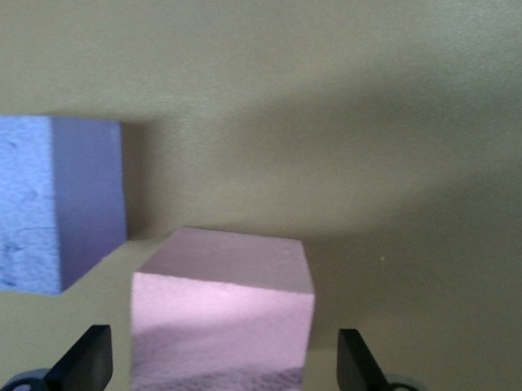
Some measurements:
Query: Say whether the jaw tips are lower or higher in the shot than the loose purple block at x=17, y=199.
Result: lower
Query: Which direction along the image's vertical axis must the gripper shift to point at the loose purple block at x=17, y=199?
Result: up
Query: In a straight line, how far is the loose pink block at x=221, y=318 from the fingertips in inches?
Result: 1.8 inches
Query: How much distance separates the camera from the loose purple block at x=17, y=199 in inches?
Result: 5.0 inches
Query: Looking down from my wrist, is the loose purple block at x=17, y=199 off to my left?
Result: yes
